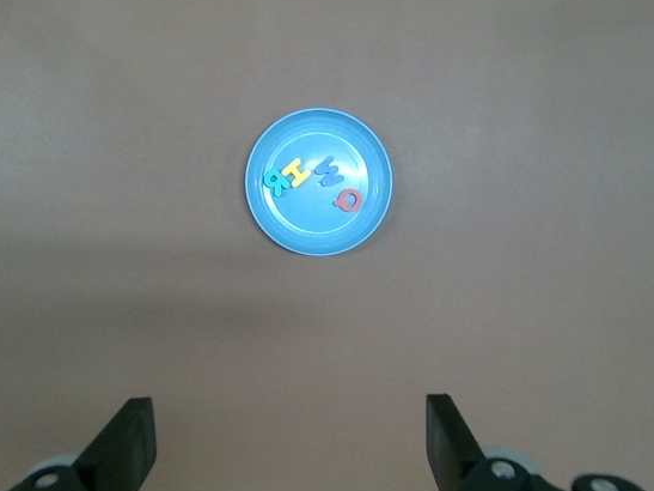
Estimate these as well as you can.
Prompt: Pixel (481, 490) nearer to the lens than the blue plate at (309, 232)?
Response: yes

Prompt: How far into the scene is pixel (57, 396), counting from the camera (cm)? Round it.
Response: Depth: 66 centimeters.

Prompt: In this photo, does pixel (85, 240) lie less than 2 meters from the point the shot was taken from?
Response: yes

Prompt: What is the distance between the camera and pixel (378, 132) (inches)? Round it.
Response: That's 25 inches.

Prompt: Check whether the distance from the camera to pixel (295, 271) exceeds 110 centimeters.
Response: no

